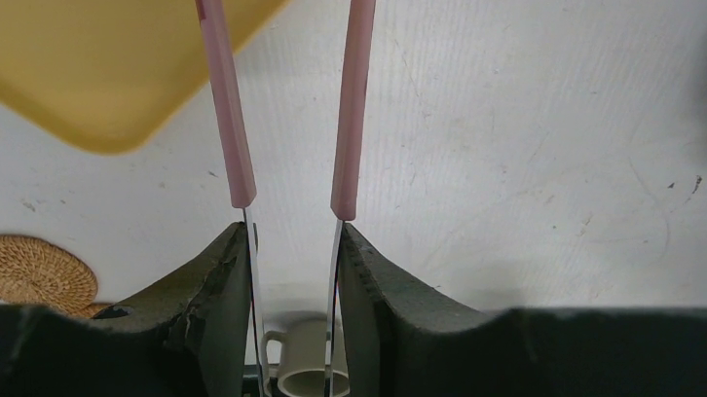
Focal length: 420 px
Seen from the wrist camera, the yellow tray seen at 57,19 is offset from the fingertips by 11.4 cm left.
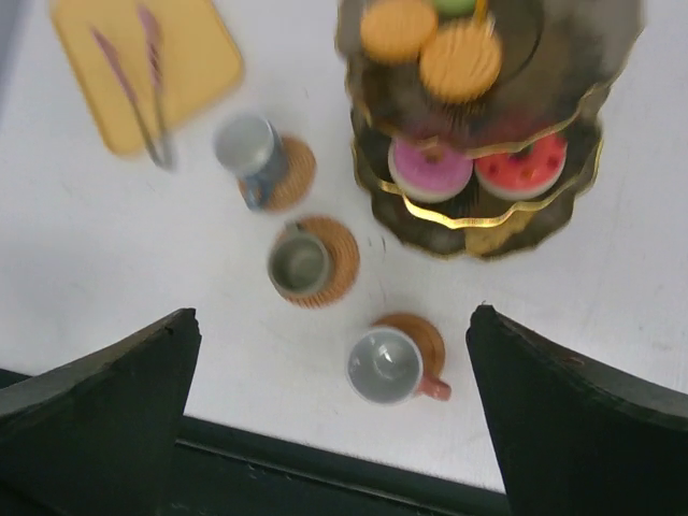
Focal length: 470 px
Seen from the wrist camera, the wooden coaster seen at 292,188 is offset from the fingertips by 5.1 cm left.
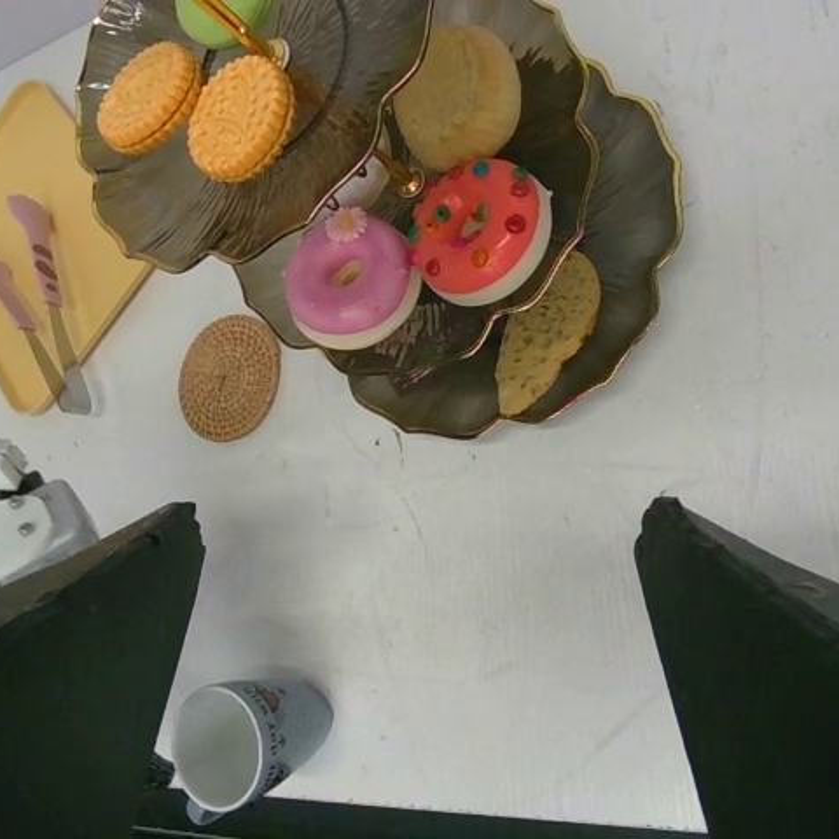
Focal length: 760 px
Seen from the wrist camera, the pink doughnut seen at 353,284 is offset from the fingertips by 3.2 cm left.
